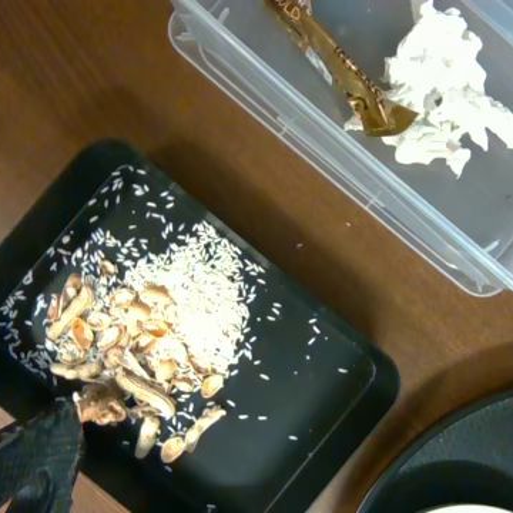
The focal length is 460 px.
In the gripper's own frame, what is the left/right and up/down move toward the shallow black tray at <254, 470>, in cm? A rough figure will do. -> 4 cm to the left, 22 cm down
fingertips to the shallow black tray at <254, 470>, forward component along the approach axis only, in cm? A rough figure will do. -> 17 cm
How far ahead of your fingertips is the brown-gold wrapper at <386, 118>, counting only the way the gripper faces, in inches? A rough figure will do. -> 10 in
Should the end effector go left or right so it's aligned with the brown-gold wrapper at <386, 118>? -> right
